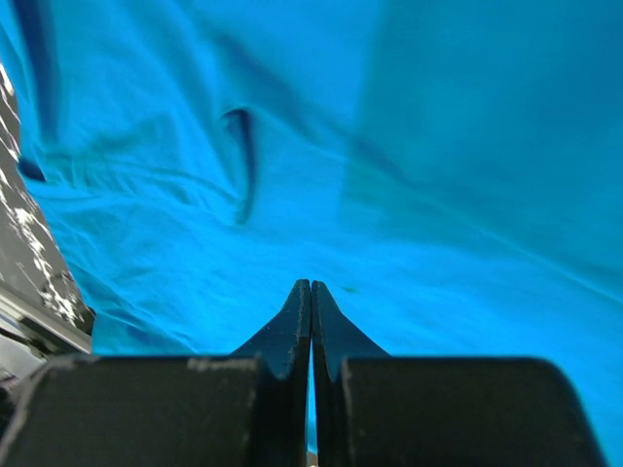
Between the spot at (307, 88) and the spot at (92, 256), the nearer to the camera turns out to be the spot at (307, 88).
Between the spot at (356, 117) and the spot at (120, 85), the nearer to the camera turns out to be the spot at (356, 117).
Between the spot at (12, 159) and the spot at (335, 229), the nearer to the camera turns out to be the spot at (335, 229).
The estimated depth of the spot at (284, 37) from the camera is 0.145 meters.
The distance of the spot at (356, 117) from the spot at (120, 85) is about 0.129 meters.
